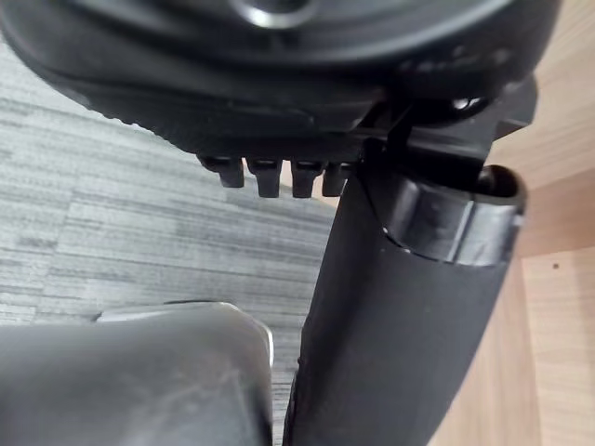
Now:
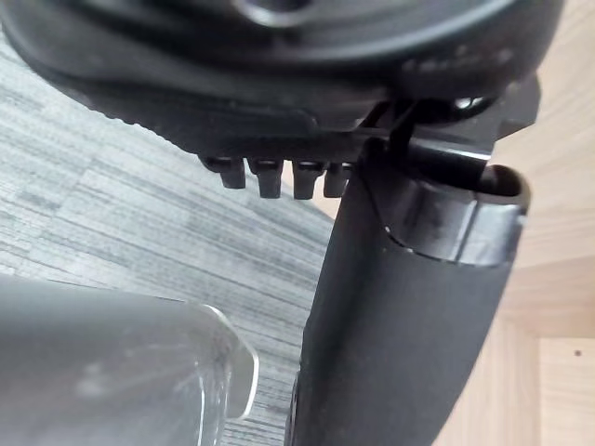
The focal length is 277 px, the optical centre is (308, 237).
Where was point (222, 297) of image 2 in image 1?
[225, 289]
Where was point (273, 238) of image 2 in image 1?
[259, 225]
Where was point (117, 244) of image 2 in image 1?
[118, 264]
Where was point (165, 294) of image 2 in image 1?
[174, 297]
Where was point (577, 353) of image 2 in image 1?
[555, 266]
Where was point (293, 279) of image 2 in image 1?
[285, 258]
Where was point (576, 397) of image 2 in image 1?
[559, 305]
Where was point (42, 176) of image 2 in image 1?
[32, 219]
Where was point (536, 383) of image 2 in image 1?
[522, 299]
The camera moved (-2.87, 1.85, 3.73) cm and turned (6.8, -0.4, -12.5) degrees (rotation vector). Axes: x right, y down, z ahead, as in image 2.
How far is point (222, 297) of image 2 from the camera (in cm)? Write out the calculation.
In image 1: (225, 289)
Lens distortion: small
With the camera's turn undone = (225, 289) rotated by (-6.8, 0.4, 12.5) degrees = (212, 304)
Shift in x = 212 - 222 = -10 px
Pixels from centre = 212 - 308 = -96 px
Depth = (focal length * move right - pixels from centre * move ahead) / shift = (277 * (-2.87) - (-96) * 3.73) / (-10) = (-794.99 - (-358.08)) / (-10) = -436.91 / (-10) = 43.7 cm
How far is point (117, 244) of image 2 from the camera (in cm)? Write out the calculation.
In image 1: (118, 264)
Lens distortion: small
With the camera's turn undone = (118, 264) rotated by (-6.8, 0.4, 12.5) degrees = (114, 255)
Shift in y = 255 - 244 = 11 px
Pixels from centre = 255 - 237 = 18 px
Depth = (focal length * move down - pixels from centre * move ahead) / shift = (277 * 1.85 - 18 * 3.73) / 11 = (512.45 - 67.14) / 11 = 445.31 / 11 = 40.5 cm
